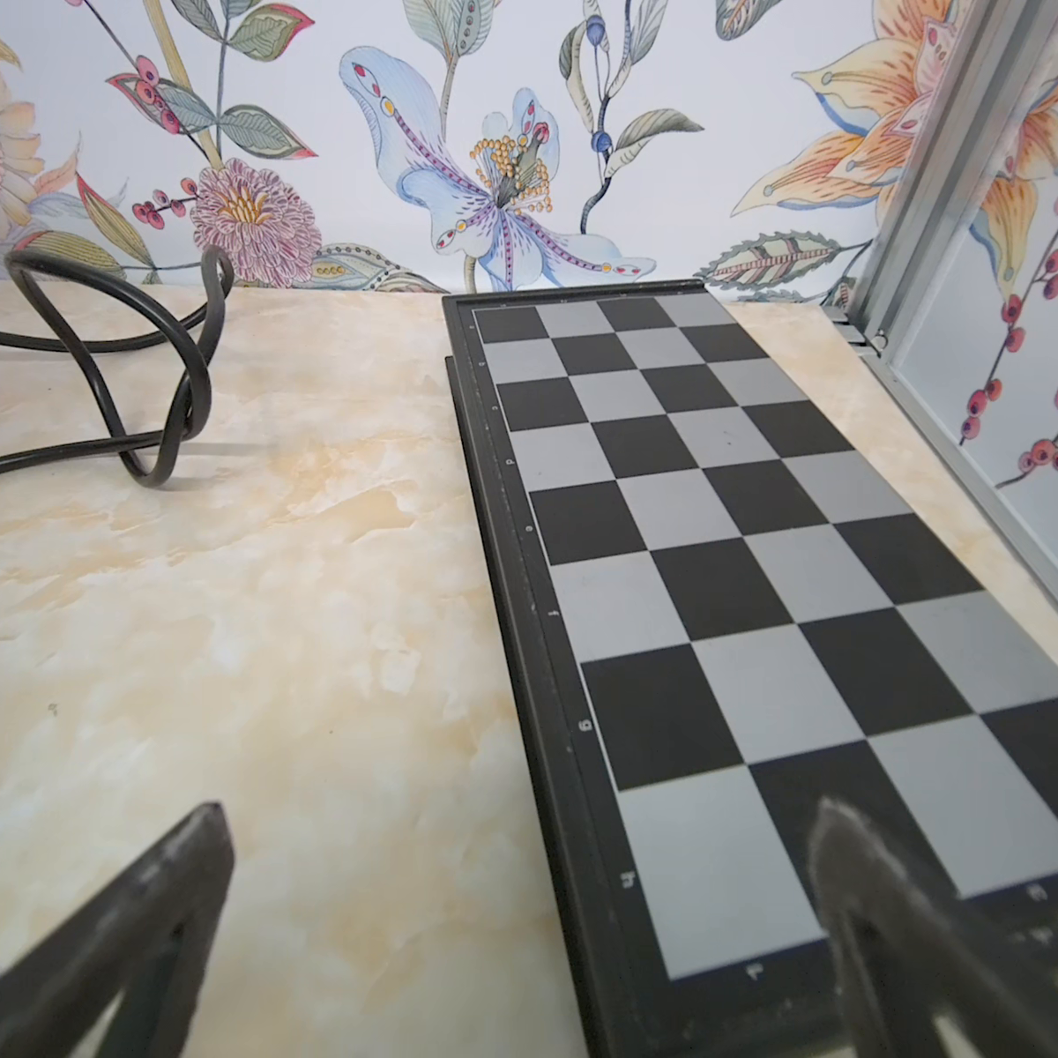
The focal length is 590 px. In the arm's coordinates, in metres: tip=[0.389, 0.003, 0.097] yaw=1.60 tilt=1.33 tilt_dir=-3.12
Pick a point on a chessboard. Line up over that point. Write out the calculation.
Chessboard: at (702, 549)
Going straight down, the gripper lands at: (512, 994)
Offset right in the image ≈ 0.063 m
Offset up in the image ≈ 0.111 m
Image right, in the arm's axes = (cos(yaw), sin(yaw)) = (cos(1.60), sin(1.60)) = (-0.029, 1.000)
Image up, in the arm's axes = (-sin(yaw), cos(yaw)) = (-1.000, -0.029)
Move = offset right * image right + offset up * image up = 0.063 * (-0.029, 1.000) + 0.111 * (-1.000, -0.029) = (-0.113, 0.060) m
New position = tip + move = (0.389, 0.003) + (-0.113, 0.060) = (0.276, 0.063) m
Length of the move = sqrt((-0.113)^2 + 0.060^2) = 0.128 m
Lined up already (within 0.02 m)? 0.128 >= 0.02, so no
